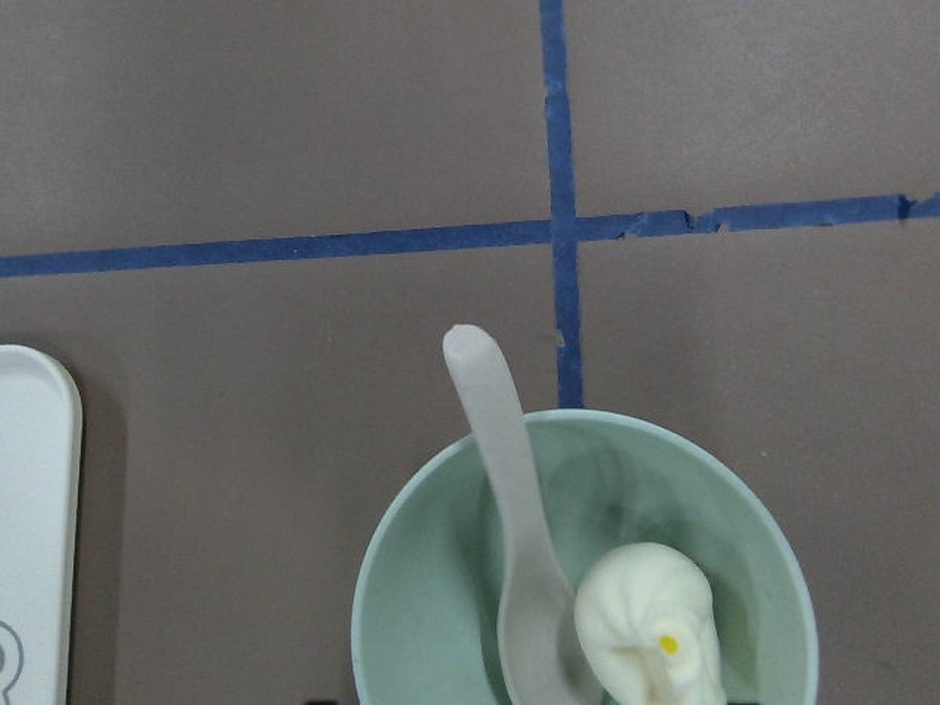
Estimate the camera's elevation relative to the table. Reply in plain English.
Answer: The camera is at 26.7 centimetres.
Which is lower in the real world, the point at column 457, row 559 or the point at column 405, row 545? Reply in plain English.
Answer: The point at column 457, row 559 is lower.
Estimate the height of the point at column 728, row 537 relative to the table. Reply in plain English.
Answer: It's 3.4 centimetres up.
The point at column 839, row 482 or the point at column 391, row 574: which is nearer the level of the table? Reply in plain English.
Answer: It's the point at column 839, row 482.
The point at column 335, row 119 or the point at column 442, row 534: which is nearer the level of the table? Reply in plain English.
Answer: The point at column 335, row 119 is lower.
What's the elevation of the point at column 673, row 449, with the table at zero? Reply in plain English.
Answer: Its height is 4.7 centimetres.
